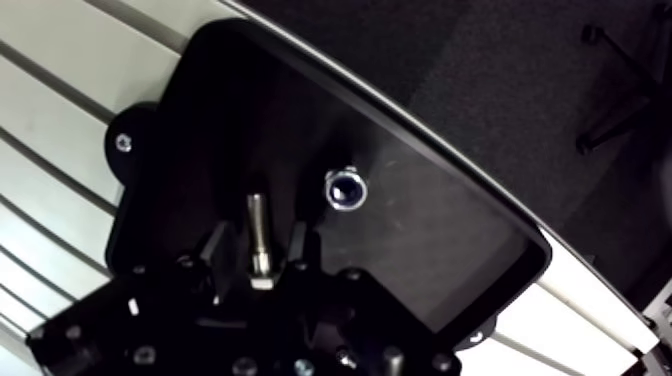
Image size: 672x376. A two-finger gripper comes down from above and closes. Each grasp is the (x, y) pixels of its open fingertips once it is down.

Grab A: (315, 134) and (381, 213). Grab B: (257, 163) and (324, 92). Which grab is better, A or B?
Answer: A

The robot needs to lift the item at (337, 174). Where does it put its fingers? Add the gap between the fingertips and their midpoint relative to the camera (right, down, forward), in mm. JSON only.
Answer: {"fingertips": [[300, 179], [391, 178]], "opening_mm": 40, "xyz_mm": [6, -8, 168]}

